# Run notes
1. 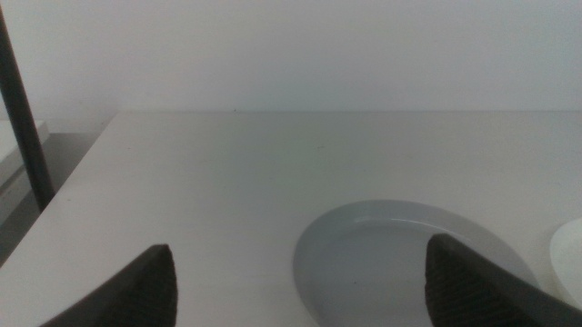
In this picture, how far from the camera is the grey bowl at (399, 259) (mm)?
352 millimetres
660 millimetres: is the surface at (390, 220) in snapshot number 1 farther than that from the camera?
no
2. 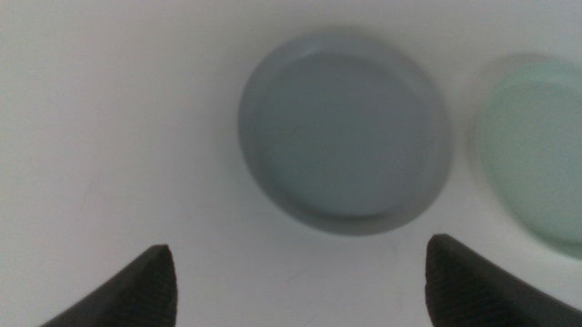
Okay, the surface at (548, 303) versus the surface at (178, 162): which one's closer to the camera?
the surface at (548, 303)
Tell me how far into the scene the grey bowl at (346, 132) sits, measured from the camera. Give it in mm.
350 millimetres
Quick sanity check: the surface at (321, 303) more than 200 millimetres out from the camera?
yes
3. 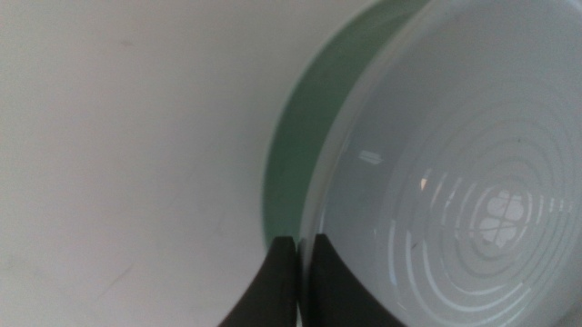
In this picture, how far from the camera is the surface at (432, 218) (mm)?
193 millimetres
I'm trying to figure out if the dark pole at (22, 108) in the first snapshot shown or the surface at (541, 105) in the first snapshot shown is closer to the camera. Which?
the dark pole at (22, 108) in the first snapshot shown
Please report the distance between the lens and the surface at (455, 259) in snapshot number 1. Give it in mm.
100 millimetres
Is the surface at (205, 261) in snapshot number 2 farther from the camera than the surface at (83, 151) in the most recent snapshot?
yes
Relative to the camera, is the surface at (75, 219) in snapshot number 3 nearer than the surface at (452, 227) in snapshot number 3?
yes
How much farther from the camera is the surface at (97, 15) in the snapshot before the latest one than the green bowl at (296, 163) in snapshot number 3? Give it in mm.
168 millimetres
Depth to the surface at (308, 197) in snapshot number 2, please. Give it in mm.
332 millimetres
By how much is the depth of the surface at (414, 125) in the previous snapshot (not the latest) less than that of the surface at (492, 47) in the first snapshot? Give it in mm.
224 millimetres
